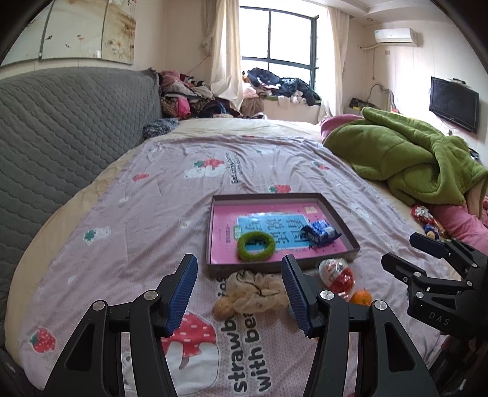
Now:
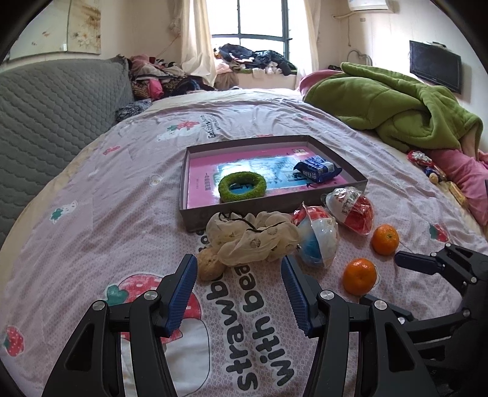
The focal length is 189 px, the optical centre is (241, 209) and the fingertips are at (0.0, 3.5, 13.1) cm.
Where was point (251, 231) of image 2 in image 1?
[257, 294]
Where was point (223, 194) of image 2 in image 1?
[241, 252]
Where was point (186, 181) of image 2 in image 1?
[211, 232]
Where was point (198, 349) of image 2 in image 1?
[211, 362]
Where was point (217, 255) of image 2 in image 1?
[232, 304]
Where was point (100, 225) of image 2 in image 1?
[136, 259]
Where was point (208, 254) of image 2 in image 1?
[226, 302]
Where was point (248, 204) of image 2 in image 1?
[258, 265]
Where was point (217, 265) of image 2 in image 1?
[231, 310]
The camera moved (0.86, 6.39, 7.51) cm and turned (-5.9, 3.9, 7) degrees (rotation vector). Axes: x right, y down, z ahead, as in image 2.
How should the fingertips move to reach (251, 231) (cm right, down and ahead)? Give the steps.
In image 1: (257, 294)
Lens distortion: too large to triangulate
Estimated depth ≈ 16.0 cm
Right of the camera = (x − centre x) × depth ÷ focal length = (251 − 241) × 16.0 ÷ 189 = 0.8 cm
Down from the camera = (y − centre y) × depth ÷ focal length = (231 − 209) × 16.0 ÷ 189 = 1.9 cm
Offset = (right, down, depth) − fingertips = (0.8, 1.9, 16.0) − (0.0, 3.5, 13.1) = (0.8, -1.6, 2.9) cm
Is that point where the fingertips would close? no
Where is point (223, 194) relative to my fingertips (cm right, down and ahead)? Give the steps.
In image 1: (241, 252)
Lens distortion: small
With the camera's turn undone = (241, 252) rotated by (5.9, -3.9, -7) degrees = (232, 232)
Disparity in y = 232 − 194 = 38 px
Pixels from centre = 232 − 209 = 23 px
Depth = (focal length × move down − pixels from centre × move ahead) ÷ disparity = (189 × 6.39 − 23 × 7.51) ÷ 38 = (1207.71 − 172.73) ÷ 38 = 1034.98 ÷ 38 = 27.2 cm
Right of the camera = (x − centre x) × depth ÷ focal length = (223 − 241) × 27.2 ÷ 189 = -2.6 cm
Down from the camera = (y − centre y) × depth ÷ focal length = (194 − 209) × 27.2 ÷ 189 = -2.2 cm
Offset = (right, down, depth) − fingertips = (-2.6, -2.2, 27.2) − (0.0, 3.5, 13.1) = (-2.6, -5.7, 14.1) cm
Is that point where the fingertips would close? no
